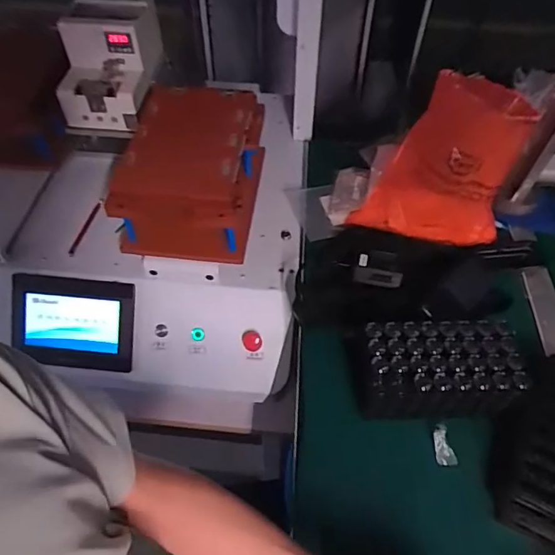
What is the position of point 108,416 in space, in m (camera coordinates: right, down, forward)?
(-0.140, 0.115, 0.404)

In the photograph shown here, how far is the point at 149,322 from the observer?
2.508ft

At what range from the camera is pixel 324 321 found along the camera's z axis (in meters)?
0.689

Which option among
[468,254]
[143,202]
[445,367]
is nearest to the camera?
[445,367]

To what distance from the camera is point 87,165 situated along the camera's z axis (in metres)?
0.899

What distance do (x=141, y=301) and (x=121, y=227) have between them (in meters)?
0.135

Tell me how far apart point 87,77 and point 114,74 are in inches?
2.08

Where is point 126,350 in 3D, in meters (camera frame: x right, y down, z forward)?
(-0.237, 0.115, 0.768)

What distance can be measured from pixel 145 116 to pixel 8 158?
0.278 m

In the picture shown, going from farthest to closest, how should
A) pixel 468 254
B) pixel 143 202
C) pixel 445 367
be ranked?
pixel 468 254 > pixel 143 202 > pixel 445 367

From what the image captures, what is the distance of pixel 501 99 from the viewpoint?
63.6 cm

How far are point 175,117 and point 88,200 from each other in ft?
0.778

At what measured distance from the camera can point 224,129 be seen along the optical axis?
2.340 ft

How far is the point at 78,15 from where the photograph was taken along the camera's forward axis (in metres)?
0.786

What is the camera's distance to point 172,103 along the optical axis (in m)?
0.749

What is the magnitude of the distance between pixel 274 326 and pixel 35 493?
0.501 metres

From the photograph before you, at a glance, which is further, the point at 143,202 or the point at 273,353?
the point at 273,353

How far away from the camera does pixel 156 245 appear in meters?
0.709

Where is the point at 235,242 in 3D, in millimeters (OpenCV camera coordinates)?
(-60, -51, 698)

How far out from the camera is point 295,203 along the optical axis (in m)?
0.846

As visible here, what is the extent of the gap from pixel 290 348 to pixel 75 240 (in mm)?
392

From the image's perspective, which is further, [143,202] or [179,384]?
[179,384]
